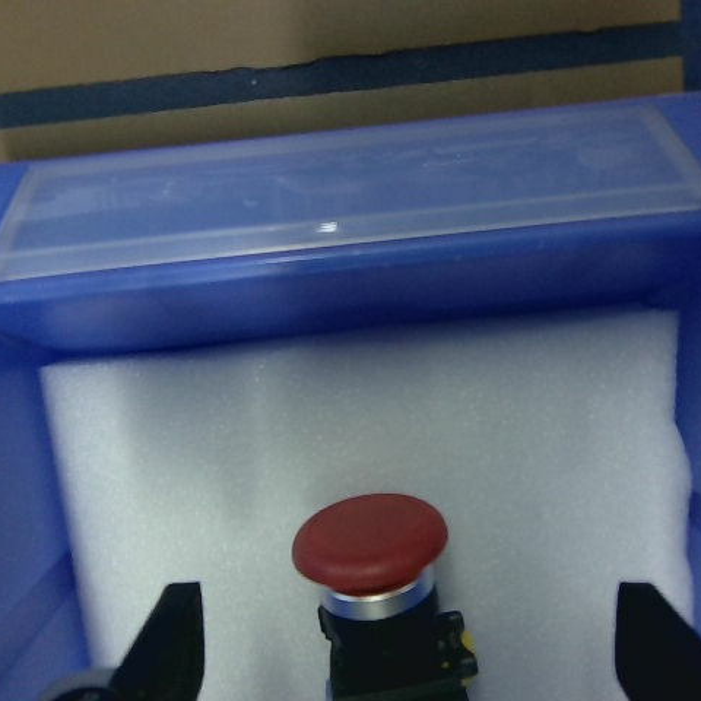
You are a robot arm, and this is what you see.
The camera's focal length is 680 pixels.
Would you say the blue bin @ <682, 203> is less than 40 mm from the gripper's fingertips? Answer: Nope
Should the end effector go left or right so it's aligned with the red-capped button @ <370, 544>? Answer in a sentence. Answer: For alignment with the red-capped button @ <370, 544>, the direction of travel is left.
